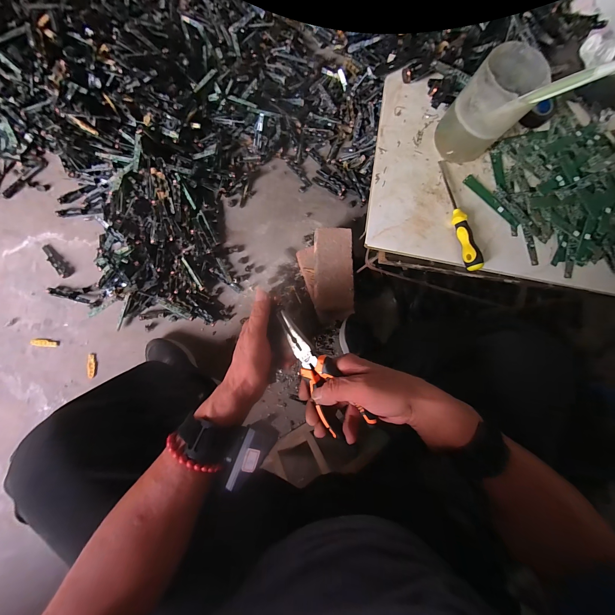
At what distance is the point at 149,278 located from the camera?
2.289 ft

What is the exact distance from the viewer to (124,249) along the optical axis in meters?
0.678

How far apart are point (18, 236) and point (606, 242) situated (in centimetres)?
118.2

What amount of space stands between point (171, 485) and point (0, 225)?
2.763 feet

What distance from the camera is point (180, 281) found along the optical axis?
72.4cm

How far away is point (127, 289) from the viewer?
2.221 ft

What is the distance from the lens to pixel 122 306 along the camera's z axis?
27.14 inches

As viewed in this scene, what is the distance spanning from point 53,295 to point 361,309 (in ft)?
2.602

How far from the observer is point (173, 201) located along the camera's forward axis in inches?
27.81

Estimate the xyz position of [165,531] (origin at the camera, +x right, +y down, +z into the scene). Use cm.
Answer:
(-12.8, 20.3, 24.4)

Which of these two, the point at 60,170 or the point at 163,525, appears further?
the point at 60,170

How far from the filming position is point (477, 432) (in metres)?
0.267

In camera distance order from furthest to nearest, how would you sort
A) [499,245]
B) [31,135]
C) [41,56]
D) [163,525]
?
1. [31,135]
2. [41,56]
3. [499,245]
4. [163,525]

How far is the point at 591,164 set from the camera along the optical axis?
1.198ft

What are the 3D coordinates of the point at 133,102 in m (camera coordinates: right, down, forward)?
(-0.423, -0.498, 0.653)

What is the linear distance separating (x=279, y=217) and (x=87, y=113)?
49.0cm

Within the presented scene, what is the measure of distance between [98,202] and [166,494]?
760 millimetres

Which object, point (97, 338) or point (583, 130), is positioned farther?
point (97, 338)

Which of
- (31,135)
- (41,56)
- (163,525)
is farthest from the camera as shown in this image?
(31,135)

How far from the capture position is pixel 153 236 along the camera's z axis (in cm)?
70.5

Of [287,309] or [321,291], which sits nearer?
[321,291]

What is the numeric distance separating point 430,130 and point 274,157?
0.526 m

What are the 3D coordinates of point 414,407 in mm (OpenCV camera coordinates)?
(105, 98, 265)
